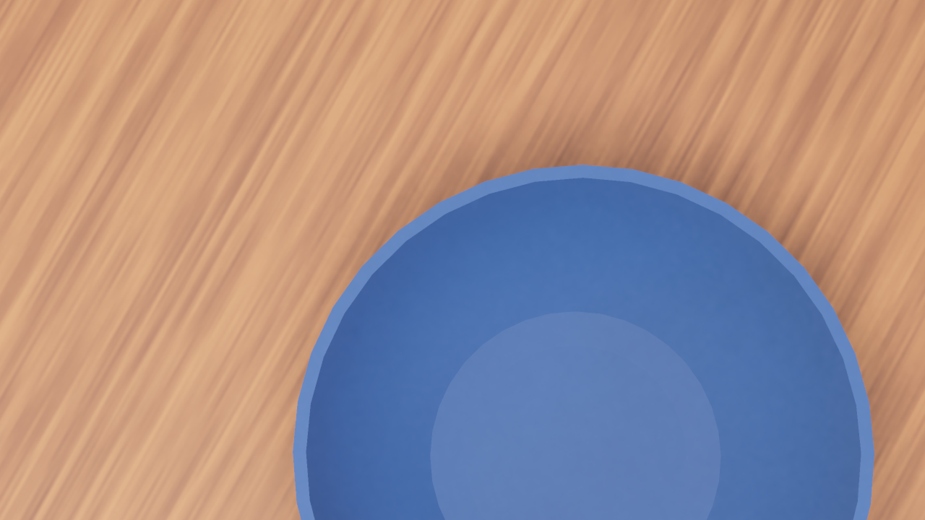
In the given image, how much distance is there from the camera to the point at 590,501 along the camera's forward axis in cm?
57.0

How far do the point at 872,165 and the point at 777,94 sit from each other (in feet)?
0.10

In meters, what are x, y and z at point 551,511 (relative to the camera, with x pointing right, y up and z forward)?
(0.021, -0.060, 0.569)

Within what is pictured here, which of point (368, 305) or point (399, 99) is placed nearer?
point (368, 305)

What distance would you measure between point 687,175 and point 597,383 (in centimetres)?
5.6

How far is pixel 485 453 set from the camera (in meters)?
0.57

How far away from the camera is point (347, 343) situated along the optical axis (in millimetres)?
545

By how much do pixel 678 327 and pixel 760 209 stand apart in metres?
0.04

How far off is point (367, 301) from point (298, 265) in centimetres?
4.1

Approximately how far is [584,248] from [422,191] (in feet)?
0.15

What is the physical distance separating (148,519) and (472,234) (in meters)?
0.11

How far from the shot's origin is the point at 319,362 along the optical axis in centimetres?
53.6

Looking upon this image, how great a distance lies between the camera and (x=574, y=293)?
571 mm

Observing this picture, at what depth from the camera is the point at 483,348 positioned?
573 mm

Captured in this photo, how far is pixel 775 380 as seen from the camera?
0.56 m

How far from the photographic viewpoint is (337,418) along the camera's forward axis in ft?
1.80

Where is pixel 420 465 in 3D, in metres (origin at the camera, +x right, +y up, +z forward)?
(-0.010, -0.049, 0.568)

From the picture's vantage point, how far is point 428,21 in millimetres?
586

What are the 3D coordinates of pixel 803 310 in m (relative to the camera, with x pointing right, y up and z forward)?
(0.078, -0.012, 0.543)
